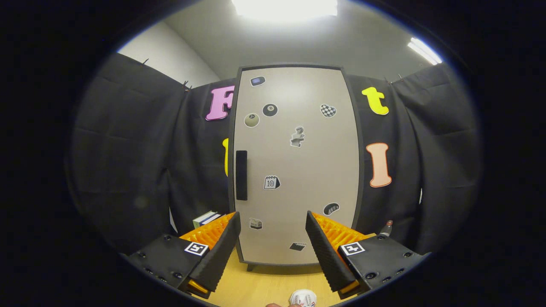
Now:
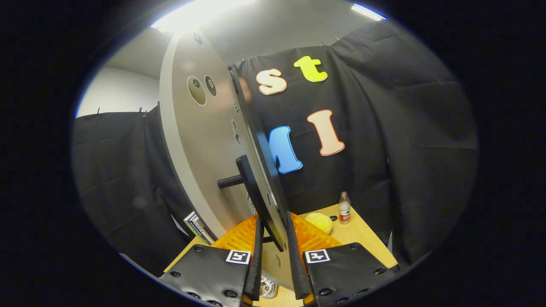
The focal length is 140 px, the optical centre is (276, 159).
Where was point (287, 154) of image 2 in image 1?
hidden
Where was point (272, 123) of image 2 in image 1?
hidden
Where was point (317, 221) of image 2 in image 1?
hidden
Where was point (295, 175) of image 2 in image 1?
hidden
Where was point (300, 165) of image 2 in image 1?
hidden
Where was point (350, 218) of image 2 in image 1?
hidden
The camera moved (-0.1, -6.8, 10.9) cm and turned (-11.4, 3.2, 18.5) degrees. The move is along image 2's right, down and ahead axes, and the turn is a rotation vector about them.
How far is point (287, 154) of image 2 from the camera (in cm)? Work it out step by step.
Match in image 1: hidden, so can't triangulate
Depth ≈ 78.7 cm
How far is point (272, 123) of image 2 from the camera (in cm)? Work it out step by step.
Match in image 1: hidden, so can't triangulate
Depth ≈ 77.5 cm
